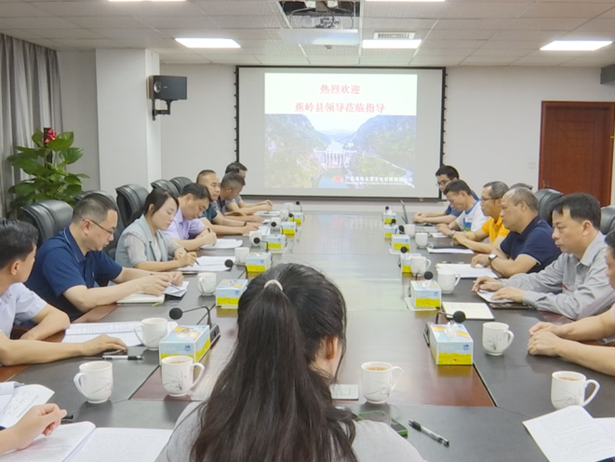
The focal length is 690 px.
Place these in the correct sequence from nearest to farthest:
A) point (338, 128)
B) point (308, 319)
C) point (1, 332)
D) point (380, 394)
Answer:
point (308, 319), point (380, 394), point (1, 332), point (338, 128)

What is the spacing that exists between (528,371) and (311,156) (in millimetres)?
7230

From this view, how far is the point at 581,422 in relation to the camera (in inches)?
61.8

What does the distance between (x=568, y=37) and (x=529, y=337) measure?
4799 millimetres

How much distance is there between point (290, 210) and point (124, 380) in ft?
15.5

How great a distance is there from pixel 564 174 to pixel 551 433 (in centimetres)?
798

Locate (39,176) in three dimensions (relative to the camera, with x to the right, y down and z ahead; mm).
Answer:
(-2634, -534, 6941)

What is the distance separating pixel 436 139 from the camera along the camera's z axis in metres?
8.85

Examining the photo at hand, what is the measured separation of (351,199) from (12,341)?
23.6ft

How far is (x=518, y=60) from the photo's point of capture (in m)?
7.95

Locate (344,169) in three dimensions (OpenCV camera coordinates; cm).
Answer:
(49, -80, 906)

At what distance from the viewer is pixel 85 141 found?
27.3 feet

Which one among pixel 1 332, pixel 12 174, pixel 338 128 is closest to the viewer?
pixel 1 332

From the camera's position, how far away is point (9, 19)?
5.91 m

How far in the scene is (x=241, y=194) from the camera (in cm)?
917

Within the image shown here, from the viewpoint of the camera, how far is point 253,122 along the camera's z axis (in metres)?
8.95

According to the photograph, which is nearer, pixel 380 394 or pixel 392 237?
pixel 380 394

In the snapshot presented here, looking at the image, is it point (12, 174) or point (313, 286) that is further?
point (12, 174)

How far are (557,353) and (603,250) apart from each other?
1.03 metres

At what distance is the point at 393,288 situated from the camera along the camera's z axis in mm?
3208

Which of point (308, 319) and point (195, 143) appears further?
point (195, 143)

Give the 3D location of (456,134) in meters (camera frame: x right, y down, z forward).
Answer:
(1.92, -1.24, 8.87)

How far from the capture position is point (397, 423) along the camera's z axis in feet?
5.22
